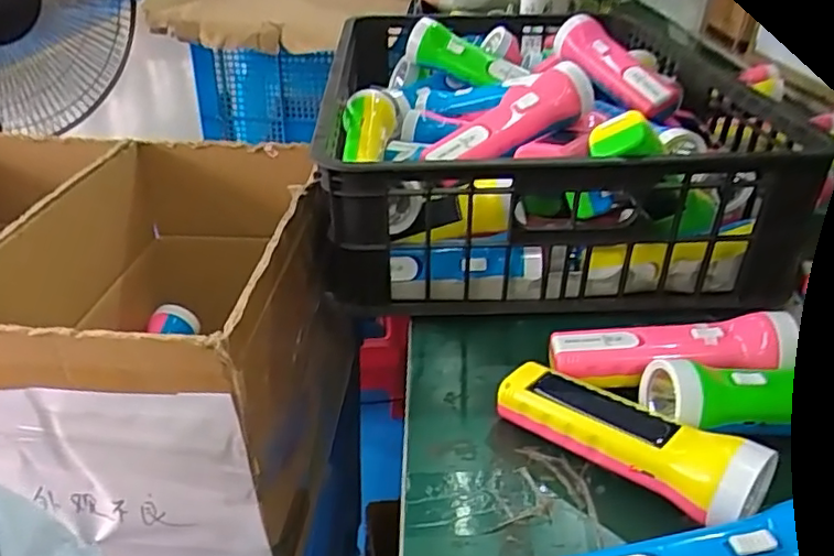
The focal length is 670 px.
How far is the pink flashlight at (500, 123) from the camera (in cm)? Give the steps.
Opposite edges: (421, 159), (585, 74)
Physical span ≈ 16.3 cm
Apparent span = √((585 - 421)² + (159 - 74)²) = 185 px
Distance from the camera = focal length · physical span / apparent span = 670 · 16.3 / 185 = 59.0 cm
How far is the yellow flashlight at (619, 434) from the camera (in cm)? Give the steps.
Opposite edges: (495, 397), (767, 496)
Physical span ≈ 17.5 cm
Apparent span = √((767 - 495)² + (496 - 397)²) = 289 px
Distance from the camera = focal length · physical span / apparent span = 670 · 17.5 / 289 = 40.6 cm
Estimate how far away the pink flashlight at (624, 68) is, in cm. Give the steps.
Opposite edges: (560, 26), (673, 112)
Physical span ≈ 15.0 cm
Apparent span = √((673 - 560)² + (112 - 26)²) = 142 px
Distance from the camera = focal length · physical span / apparent span = 670 · 15.0 / 142 = 70.8 cm
